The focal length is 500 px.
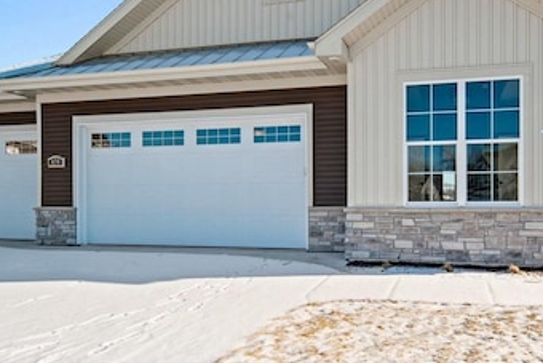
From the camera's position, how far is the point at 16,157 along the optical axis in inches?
503

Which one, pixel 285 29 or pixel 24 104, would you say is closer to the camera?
pixel 285 29

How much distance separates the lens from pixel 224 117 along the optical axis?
9.86 metres

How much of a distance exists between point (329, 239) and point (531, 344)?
16.8 ft

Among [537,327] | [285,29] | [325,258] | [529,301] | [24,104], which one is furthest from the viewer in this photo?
[24,104]

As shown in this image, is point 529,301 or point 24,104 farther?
point 24,104

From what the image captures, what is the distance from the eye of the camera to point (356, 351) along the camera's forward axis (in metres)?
4.34

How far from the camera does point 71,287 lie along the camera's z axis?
733 cm

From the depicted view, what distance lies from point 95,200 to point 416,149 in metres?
6.93

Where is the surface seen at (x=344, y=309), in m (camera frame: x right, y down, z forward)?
(0.83, 1.39, 5.64)

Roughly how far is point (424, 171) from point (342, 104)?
2099mm

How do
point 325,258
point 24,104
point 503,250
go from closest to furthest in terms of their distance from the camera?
point 503,250 → point 325,258 → point 24,104

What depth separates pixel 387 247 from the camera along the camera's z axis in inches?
311

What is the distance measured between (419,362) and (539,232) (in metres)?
4.13

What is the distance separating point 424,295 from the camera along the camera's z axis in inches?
238

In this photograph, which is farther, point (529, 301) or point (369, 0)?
point (369, 0)

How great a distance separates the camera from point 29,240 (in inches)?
495

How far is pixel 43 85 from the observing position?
1085 cm

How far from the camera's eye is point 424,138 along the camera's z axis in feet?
24.7

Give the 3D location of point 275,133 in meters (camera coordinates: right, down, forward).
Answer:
(0.11, -0.92, 9.53)

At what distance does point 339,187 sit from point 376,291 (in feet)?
9.75

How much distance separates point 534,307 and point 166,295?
4.35m

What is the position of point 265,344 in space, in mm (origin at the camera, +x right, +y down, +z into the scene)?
(-16, 1410, 4639)
